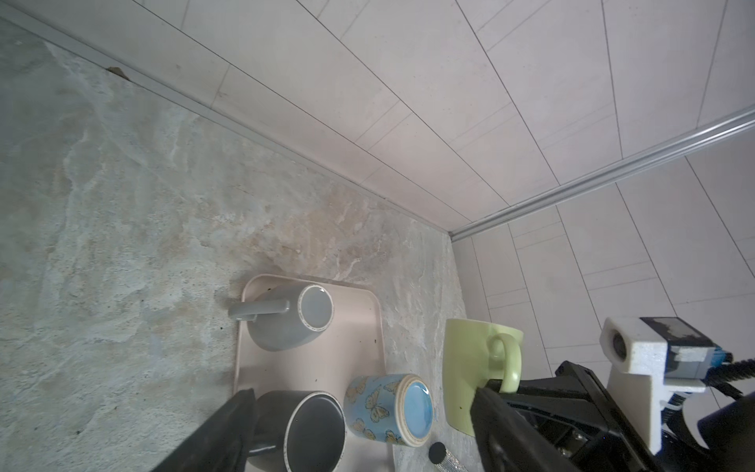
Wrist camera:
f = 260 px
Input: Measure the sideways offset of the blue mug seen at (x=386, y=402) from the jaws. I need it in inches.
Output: 1.3 inches right.
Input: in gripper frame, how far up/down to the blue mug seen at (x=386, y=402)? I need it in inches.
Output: 9.8 inches down.
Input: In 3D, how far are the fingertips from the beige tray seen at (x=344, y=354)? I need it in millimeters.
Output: 375 millimeters.
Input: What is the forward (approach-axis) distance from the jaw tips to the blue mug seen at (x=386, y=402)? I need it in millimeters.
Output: 175 millimeters.
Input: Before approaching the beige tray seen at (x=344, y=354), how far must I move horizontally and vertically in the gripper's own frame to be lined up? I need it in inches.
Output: 1.2 inches left, 10.3 inches down.
